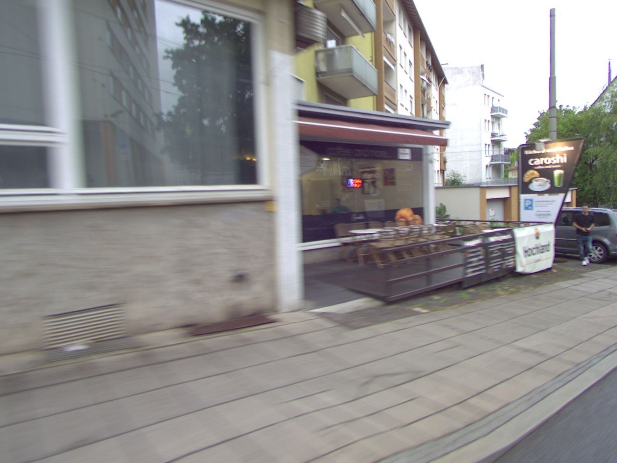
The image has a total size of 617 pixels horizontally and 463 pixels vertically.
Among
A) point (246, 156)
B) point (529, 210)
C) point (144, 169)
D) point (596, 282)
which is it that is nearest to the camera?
point (144, 169)

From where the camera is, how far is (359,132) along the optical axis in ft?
28.3

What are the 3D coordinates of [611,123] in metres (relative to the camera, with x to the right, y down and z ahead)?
(24.01, -8.21, 32.61)

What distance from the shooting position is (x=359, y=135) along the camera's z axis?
339 inches

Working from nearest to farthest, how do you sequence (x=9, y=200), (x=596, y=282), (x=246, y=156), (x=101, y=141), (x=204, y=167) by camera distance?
1. (x=9, y=200)
2. (x=101, y=141)
3. (x=204, y=167)
4. (x=246, y=156)
5. (x=596, y=282)

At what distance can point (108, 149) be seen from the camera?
4.79 meters

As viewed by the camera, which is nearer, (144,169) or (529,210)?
(144,169)

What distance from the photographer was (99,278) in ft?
14.5

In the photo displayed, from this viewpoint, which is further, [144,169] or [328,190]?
[328,190]

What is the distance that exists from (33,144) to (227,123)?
9.56 feet

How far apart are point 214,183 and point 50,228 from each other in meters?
2.04

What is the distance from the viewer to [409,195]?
41.4ft

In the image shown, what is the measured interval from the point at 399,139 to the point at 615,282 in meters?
5.64

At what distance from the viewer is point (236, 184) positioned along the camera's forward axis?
5.96 m

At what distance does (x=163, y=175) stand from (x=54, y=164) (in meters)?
1.16

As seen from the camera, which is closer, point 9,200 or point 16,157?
point 9,200

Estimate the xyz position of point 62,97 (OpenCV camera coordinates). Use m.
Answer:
(-2.47, -1.30, 4.27)

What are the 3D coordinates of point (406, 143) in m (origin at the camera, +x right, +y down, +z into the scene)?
(2.24, -1.94, 9.55)

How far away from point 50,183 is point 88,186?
0.35 m

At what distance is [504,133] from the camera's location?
6460cm

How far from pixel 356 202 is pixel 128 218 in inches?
416

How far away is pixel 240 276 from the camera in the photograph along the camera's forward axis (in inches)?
208

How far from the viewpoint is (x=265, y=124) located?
18.8ft
